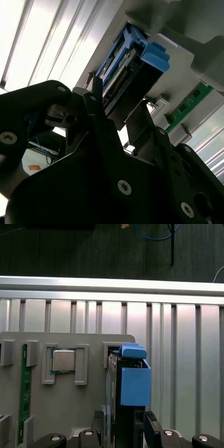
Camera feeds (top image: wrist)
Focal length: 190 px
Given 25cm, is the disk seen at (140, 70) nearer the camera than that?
yes
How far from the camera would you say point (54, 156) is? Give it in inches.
45.6
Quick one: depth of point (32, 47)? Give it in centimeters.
25.6
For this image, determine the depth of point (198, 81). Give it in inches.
10.8
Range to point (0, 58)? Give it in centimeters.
26.4
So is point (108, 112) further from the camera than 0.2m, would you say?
no
